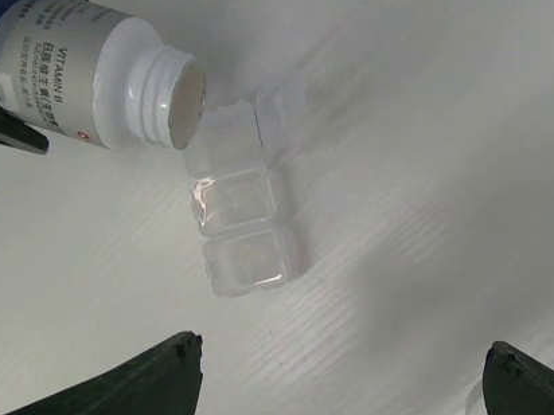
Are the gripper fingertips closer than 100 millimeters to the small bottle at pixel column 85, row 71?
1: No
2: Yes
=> 1
